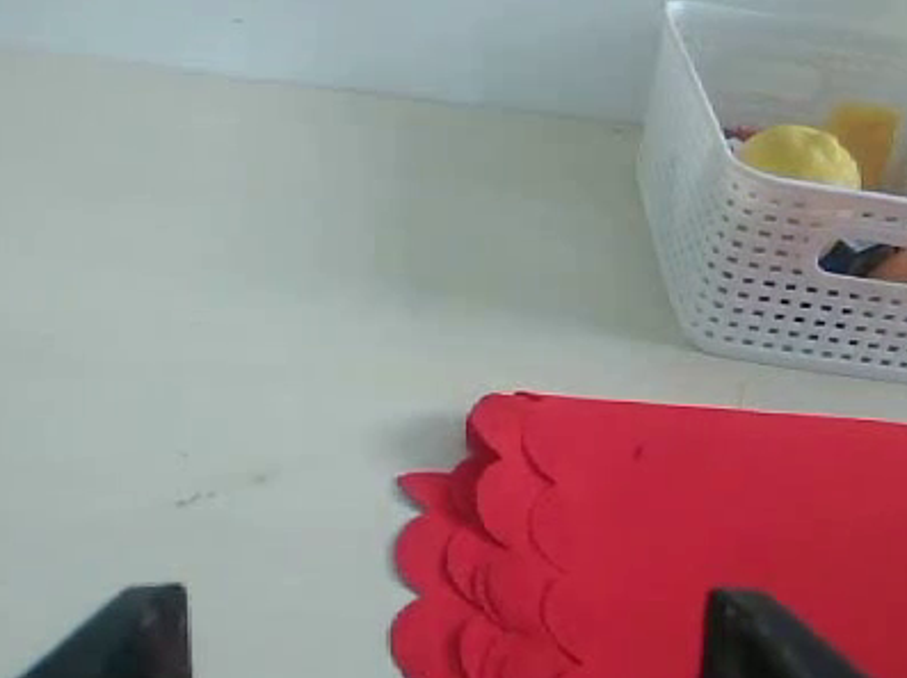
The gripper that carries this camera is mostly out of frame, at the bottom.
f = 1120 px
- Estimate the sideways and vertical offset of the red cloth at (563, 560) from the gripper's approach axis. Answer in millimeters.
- 37 mm right, 116 mm down.
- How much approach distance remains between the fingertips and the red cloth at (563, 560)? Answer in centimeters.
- Roughly 22.1 cm.
